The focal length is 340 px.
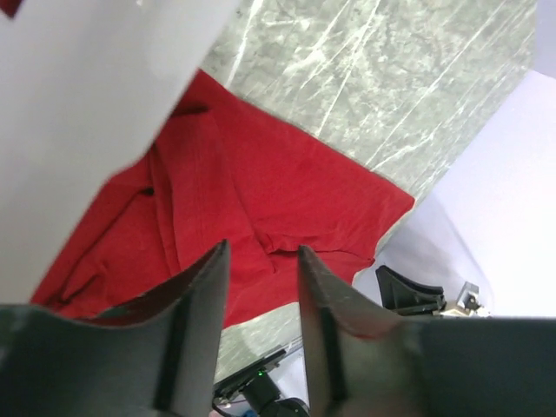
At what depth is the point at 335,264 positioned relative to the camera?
0.543m

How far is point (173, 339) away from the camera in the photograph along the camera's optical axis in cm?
7.1

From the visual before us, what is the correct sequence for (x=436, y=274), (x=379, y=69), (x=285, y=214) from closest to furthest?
1. (x=379, y=69)
2. (x=285, y=214)
3. (x=436, y=274)

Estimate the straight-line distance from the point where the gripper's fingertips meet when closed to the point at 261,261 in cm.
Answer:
18.6

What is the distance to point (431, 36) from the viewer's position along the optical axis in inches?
11.93

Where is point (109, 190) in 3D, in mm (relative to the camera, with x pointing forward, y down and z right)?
(174, -10, -86)

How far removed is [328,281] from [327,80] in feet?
0.616

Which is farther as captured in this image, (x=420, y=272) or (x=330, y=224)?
(x=420, y=272)

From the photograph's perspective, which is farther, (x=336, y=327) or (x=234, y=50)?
(x=234, y=50)

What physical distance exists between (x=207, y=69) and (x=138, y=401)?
15.7cm

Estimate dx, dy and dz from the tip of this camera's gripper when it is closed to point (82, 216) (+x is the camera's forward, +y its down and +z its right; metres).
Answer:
(0.024, -0.015, -0.094)

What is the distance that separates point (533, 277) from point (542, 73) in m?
0.380

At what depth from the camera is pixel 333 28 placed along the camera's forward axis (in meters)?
0.216

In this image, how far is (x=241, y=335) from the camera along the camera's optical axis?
1.629 ft

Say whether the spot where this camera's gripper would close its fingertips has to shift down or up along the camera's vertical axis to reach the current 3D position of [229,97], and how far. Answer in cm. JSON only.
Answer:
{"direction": "up", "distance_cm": 8.0}

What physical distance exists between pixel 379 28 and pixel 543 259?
608 millimetres

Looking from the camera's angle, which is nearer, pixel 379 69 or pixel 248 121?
pixel 248 121

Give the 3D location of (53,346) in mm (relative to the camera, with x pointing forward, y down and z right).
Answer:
(39, 16, -26)

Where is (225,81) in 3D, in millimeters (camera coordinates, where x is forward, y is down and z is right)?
(188, -72, -28)

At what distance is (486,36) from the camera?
0.381 metres

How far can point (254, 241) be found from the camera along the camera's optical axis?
0.300 m

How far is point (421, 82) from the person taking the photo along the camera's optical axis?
350 mm

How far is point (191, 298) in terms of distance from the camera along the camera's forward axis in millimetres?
86

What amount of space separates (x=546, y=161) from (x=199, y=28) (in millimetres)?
710

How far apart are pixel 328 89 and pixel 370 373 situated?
23.8 cm

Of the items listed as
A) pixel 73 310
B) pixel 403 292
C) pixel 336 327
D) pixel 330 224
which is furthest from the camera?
pixel 403 292

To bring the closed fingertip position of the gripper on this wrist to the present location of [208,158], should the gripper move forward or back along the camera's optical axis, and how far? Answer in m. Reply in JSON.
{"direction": "forward", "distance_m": 0.055}
